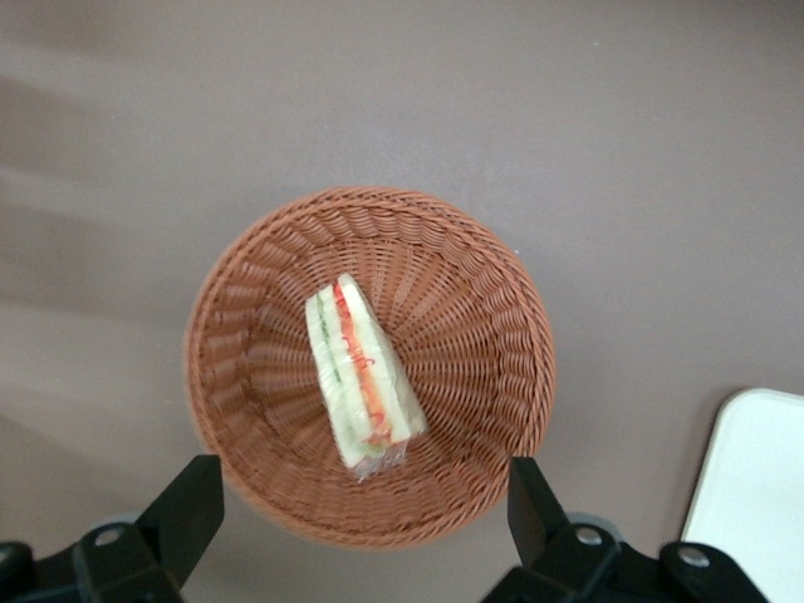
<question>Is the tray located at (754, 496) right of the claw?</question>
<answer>Yes.</answer>
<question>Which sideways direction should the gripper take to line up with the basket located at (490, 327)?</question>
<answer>right</answer>
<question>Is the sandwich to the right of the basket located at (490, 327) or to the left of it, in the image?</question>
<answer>left</answer>
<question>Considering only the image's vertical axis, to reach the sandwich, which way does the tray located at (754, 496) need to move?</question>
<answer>up</answer>
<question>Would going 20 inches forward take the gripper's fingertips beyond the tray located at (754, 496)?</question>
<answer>Yes.</answer>
